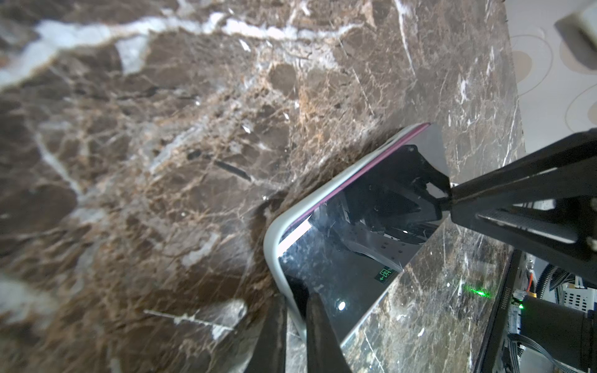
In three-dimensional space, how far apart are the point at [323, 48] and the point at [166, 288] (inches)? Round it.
5 in

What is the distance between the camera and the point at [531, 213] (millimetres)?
150 mm

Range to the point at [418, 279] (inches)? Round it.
7 in

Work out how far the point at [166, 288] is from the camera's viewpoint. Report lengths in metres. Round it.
0.08 m

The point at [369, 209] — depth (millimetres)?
118 mm

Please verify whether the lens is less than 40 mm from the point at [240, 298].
nope

